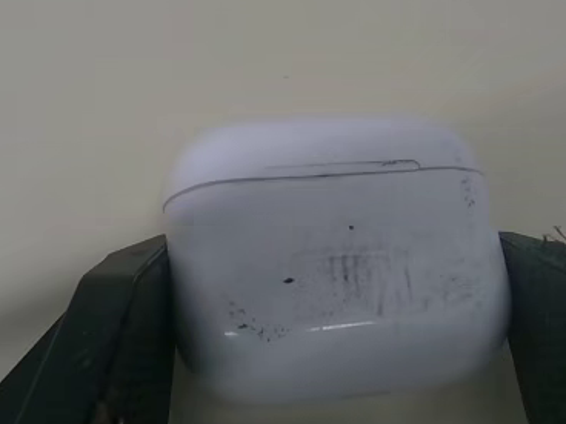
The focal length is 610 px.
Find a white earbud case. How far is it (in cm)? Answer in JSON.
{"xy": [331, 255], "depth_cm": 8.5}
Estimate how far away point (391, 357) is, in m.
0.083
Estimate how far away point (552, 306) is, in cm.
7.9
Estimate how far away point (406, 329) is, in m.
0.083
